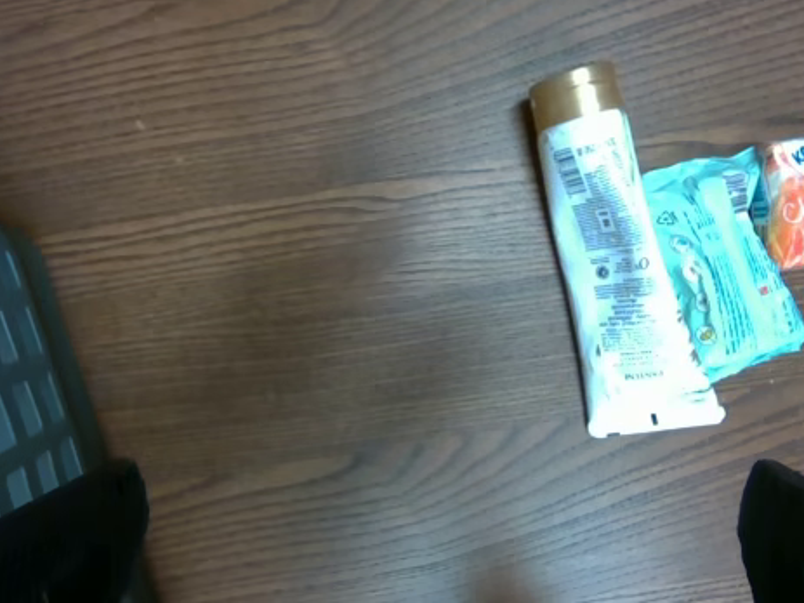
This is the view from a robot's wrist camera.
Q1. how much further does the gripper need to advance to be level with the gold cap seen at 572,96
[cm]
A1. About 24.0 cm.

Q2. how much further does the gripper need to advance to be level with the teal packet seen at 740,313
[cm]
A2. About 21.1 cm.

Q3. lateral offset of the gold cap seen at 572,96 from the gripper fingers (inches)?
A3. It comes to 2.9 in right.

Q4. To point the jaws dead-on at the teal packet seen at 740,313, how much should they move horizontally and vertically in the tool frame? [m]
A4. It's 0.175 m right and 0.079 m down in the gripper's frame.

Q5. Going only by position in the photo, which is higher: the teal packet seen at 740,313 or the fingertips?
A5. The teal packet seen at 740,313 is higher in the photo.

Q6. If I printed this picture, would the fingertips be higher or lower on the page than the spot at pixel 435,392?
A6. In the picture, the fingertips appear lower than the spot at pixel 435,392.

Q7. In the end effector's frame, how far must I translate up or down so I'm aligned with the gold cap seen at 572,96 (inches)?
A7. The gripper's vertical error to the gold cap seen at 572,96, expressed in its own frame, is 1.3 in up.

